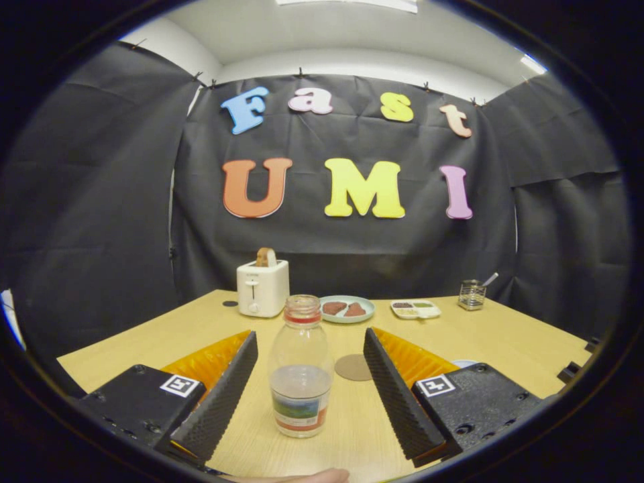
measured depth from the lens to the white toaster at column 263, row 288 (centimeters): 55.7
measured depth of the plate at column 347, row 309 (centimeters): 59.8
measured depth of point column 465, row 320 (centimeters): 49.2
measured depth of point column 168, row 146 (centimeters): 78.4
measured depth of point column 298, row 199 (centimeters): 88.9
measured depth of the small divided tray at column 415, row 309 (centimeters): 60.0
